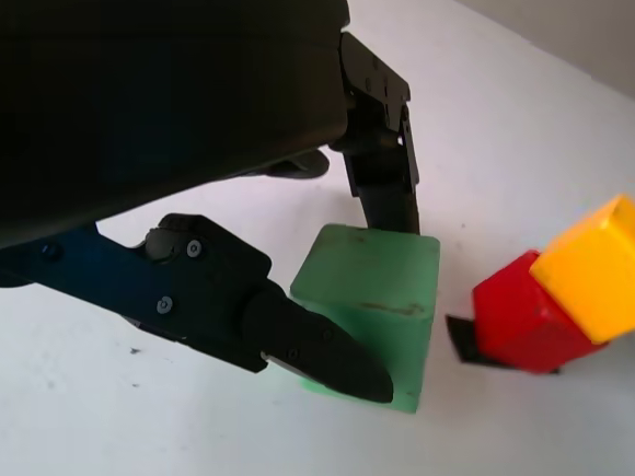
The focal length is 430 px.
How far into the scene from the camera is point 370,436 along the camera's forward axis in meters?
0.194

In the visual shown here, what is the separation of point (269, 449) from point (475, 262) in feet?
0.643

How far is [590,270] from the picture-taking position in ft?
0.680

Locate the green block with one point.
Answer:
(371, 302)

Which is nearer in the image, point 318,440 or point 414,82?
point 318,440

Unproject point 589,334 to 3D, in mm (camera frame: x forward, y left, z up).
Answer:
(219, -138, -49)

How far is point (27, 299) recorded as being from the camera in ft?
0.527

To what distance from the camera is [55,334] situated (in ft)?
0.520

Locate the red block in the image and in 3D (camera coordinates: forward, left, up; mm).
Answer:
(524, 317), at (229, -110, -42)

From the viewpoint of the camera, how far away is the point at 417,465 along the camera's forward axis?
0.198 m

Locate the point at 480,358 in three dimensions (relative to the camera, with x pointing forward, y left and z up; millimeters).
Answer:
(251, -94, -70)

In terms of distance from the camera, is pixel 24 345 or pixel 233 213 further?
pixel 233 213

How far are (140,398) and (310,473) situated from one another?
0.241ft

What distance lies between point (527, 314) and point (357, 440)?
111 millimetres

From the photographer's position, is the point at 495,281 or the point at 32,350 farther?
the point at 495,281

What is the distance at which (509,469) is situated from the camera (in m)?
0.218

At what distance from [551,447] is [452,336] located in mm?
77

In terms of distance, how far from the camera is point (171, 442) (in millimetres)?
157

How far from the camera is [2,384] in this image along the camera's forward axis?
0.470ft
